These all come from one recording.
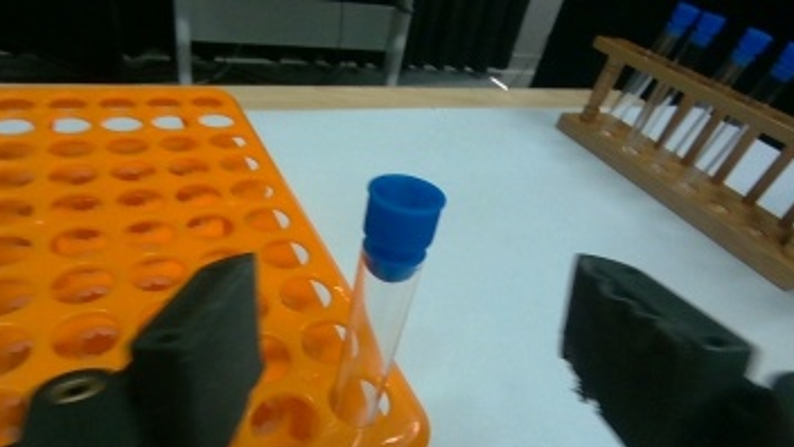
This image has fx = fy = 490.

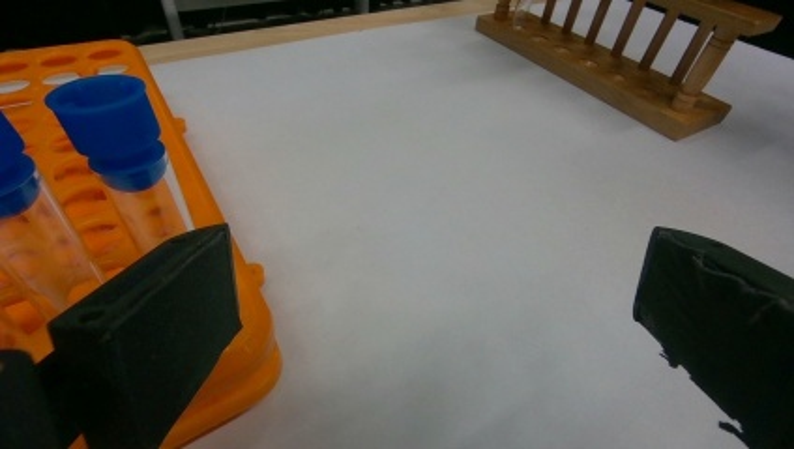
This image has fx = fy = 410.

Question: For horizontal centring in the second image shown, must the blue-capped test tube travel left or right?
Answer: right

